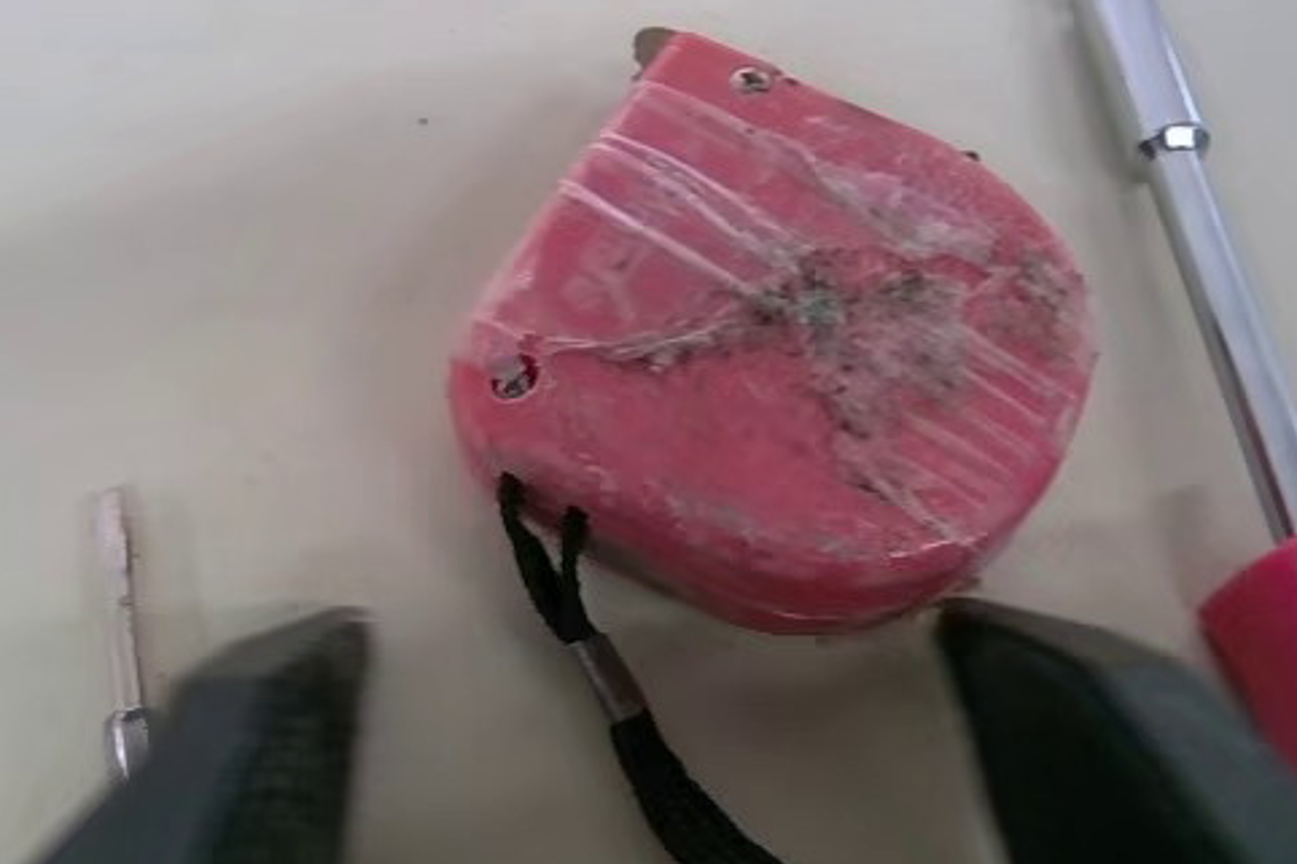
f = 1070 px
Input: Point to a tape measure.
Output: (x=787, y=410)
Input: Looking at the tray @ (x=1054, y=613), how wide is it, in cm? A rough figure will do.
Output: Tray not visible.
